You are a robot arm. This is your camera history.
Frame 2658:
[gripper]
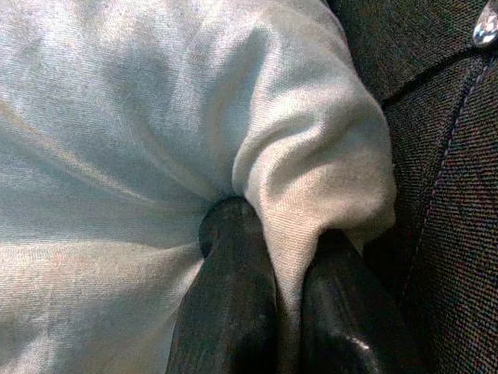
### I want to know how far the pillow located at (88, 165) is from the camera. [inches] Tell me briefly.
About 3.4 inches from the camera.

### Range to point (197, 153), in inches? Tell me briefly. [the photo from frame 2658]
3.4 inches, roughly.

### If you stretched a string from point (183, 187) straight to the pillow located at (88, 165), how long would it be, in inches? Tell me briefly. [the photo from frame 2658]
Looks like 0.9 inches.

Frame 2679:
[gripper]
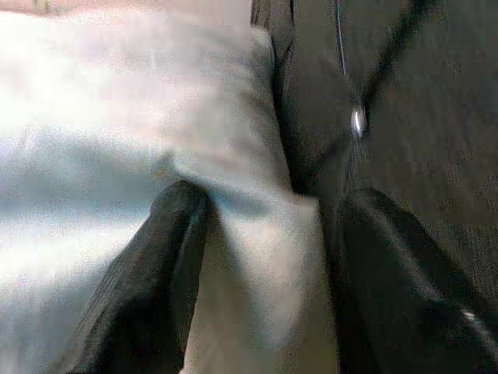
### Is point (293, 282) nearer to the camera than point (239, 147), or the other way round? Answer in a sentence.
Point (293, 282) is closer.

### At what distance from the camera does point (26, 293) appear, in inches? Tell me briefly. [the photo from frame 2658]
Around 3.1 inches.

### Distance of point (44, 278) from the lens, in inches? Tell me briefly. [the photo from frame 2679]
Around 3.3 inches.

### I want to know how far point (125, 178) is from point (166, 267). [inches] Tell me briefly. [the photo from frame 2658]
~0.9 inches

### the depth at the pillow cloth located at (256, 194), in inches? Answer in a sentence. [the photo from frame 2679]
It's roughly 3.7 inches from the lens.

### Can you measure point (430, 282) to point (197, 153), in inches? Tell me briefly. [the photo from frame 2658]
Straight line: 2.6 inches.

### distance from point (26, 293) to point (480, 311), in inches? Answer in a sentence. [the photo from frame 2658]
The distance is about 3.9 inches.

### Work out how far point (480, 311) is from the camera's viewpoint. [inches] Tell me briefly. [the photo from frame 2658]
Roughly 3.3 inches.

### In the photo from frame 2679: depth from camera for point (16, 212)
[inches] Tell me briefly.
About 3.7 inches from the camera.

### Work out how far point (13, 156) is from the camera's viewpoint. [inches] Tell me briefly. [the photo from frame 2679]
Roughly 3.8 inches.

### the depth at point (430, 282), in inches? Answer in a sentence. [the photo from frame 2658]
It's 3.8 inches away.

